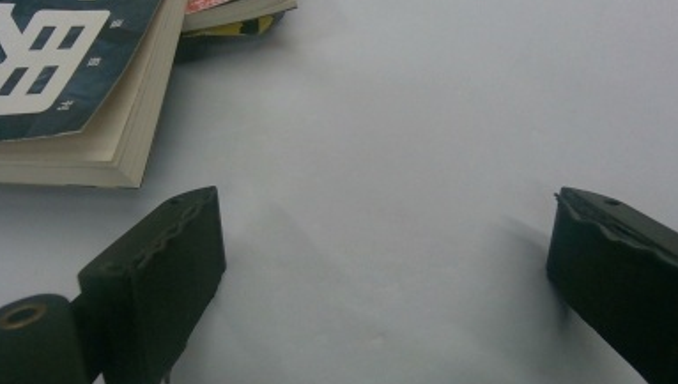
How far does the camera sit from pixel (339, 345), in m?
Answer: 0.09 metres
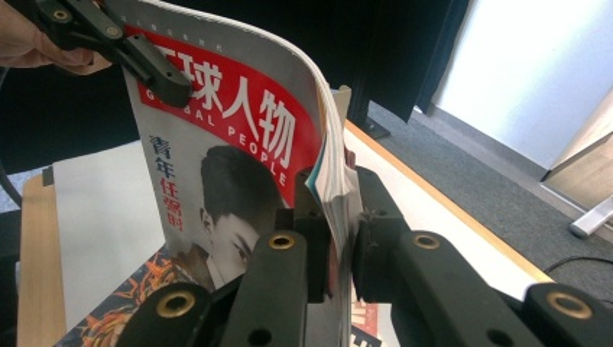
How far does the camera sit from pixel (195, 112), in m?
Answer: 0.19 metres
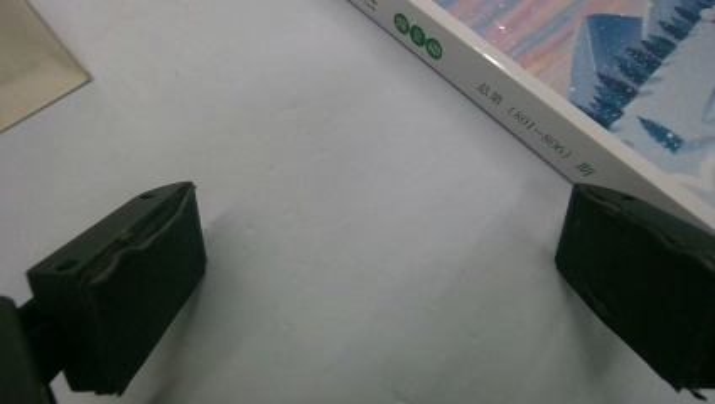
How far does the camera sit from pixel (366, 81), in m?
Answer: 0.12 metres
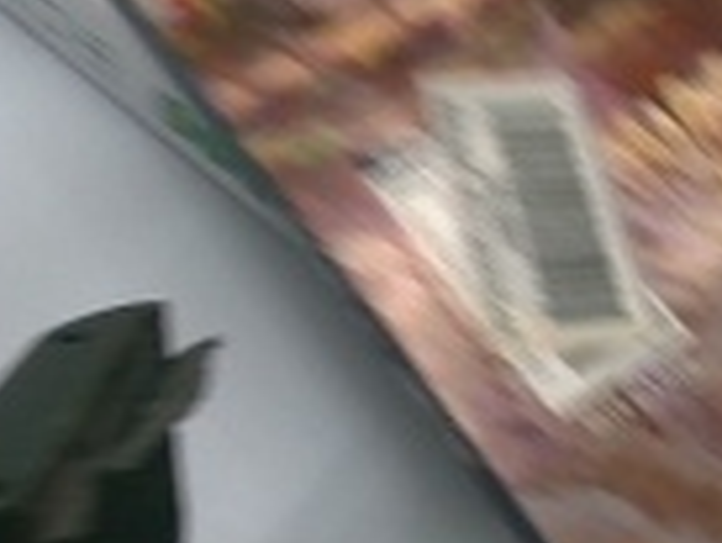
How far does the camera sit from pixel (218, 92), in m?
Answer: 0.14 metres
